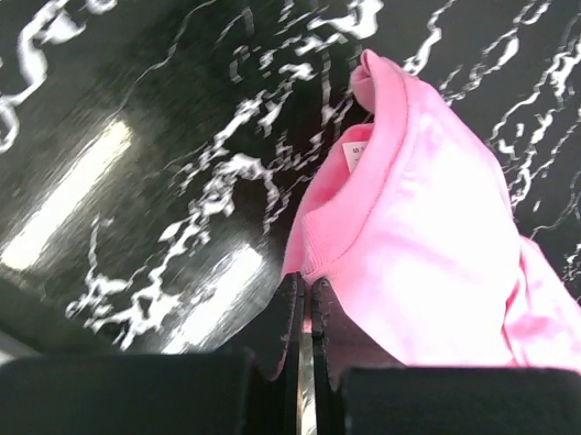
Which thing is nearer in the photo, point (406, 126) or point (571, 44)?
point (406, 126)

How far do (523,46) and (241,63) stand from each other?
0.767 feet

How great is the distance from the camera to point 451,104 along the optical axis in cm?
33.7

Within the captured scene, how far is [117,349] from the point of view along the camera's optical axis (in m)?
0.294

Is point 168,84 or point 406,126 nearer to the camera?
point 406,126

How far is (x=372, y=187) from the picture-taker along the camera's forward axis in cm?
18.3

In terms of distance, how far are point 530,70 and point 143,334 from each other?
36.9 centimetres

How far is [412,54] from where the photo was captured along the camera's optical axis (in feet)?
1.065

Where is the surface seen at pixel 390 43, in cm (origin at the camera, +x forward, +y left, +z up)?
(32.0, -7.4, 13.0)

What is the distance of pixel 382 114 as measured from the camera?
0.202 metres

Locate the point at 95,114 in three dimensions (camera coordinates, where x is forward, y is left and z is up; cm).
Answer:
(27.8, 12.2, 6.4)

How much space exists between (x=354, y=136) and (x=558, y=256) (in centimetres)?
28.1

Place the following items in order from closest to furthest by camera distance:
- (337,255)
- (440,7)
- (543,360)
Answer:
(337,255)
(543,360)
(440,7)

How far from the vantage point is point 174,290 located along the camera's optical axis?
30.0cm

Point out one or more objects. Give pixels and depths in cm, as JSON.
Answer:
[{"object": "small white label", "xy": [354, 153], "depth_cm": 20.1}, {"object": "pink t-shirt", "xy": [435, 221], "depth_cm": 20.6}, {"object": "bench", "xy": [127, 78], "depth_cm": 28.0}]

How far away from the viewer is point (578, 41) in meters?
0.360

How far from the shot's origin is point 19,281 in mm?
277

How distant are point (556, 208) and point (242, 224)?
281 millimetres
